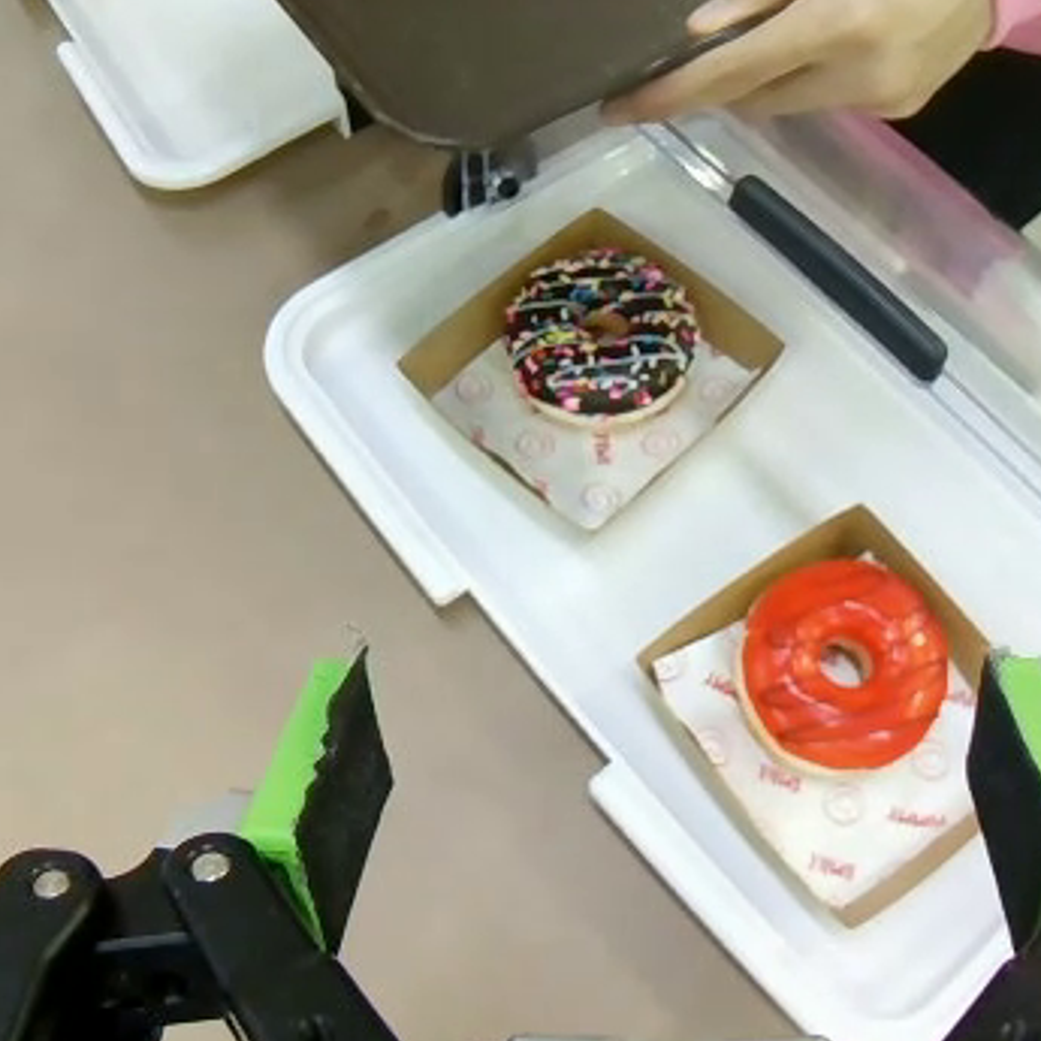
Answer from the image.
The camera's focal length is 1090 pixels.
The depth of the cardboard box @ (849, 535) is 48 cm.
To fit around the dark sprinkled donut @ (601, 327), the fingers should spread 9 cm.
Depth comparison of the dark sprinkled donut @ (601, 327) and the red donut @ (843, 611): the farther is the dark sprinkled donut.
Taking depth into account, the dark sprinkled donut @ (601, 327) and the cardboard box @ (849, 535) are 15 cm apart.
